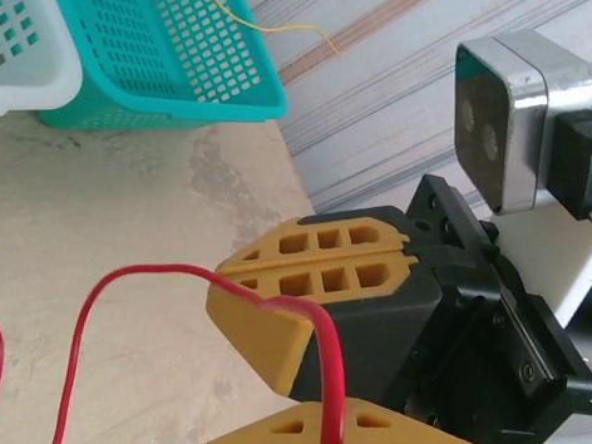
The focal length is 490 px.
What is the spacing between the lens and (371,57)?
2.415 ft

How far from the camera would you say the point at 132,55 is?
1.722 ft

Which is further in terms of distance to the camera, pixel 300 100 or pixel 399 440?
pixel 300 100

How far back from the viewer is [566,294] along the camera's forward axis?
5.72 inches

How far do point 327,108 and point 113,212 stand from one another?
44.0 cm

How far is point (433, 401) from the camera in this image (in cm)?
16.5

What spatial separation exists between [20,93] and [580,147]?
0.904 ft

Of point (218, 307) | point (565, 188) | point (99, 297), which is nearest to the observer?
point (565, 188)

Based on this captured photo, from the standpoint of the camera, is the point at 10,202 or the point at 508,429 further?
the point at 10,202

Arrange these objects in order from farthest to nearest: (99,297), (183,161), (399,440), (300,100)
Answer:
1. (300,100)
2. (183,161)
3. (99,297)
4. (399,440)

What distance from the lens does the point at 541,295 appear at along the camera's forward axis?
153 mm

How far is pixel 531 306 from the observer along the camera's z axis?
0.15 meters

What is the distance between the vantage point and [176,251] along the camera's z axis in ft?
1.56

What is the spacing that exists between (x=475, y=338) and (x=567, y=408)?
3.4 centimetres

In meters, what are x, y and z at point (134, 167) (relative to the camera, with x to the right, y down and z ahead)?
(-0.152, -0.051, 0.473)

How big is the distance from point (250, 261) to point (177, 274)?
32.4 cm

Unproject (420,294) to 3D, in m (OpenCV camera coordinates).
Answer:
(0.037, 0.021, 0.142)

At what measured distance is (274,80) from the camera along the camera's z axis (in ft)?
1.78

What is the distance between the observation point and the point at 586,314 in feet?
0.54

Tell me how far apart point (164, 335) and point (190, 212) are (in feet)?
0.45

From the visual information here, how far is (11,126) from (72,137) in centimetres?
5.0

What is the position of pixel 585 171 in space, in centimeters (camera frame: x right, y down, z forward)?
(7.3, -1.3, 12.0)

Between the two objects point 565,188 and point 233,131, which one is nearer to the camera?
point 565,188
